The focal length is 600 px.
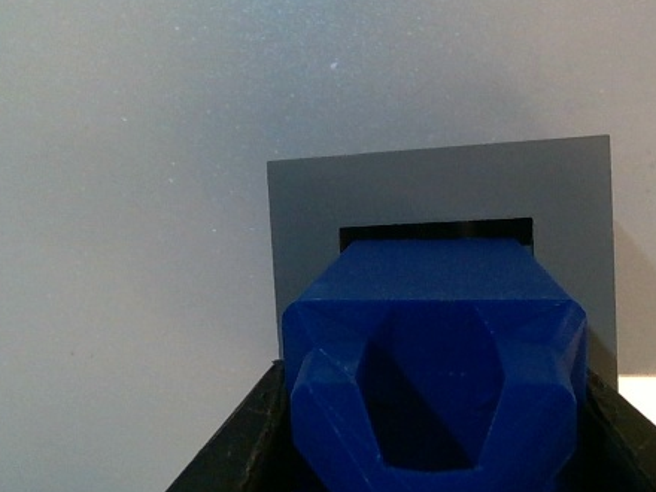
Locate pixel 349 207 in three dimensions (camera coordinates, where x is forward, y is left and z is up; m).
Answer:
(0.149, -0.006, 0.010)

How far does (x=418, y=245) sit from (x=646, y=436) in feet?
0.23

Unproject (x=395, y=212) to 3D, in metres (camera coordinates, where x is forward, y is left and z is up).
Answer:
(0.146, -0.017, 0.008)

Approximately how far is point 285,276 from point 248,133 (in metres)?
0.10

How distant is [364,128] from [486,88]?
4.8 cm

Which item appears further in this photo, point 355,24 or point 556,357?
point 355,24

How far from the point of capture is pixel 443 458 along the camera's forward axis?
0.09m

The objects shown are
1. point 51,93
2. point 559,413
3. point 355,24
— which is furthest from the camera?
point 51,93

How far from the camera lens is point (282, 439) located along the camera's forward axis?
82 millimetres

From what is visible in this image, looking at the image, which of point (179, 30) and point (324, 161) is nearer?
point (324, 161)

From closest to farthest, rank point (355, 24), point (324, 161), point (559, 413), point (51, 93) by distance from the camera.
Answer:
point (559, 413)
point (324, 161)
point (355, 24)
point (51, 93)

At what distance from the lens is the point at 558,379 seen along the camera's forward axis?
7.3 centimetres

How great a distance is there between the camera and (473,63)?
21.4 cm

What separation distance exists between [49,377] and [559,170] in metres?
0.23

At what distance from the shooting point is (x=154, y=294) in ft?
0.83

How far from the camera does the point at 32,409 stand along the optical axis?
269mm

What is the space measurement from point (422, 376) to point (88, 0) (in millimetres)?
237

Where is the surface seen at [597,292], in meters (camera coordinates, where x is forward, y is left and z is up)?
(0.134, -0.063, -0.011)

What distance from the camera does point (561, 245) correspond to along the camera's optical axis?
13.6 centimetres

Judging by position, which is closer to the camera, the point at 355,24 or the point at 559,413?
the point at 559,413

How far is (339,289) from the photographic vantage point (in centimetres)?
9.4

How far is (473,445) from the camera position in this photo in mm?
85
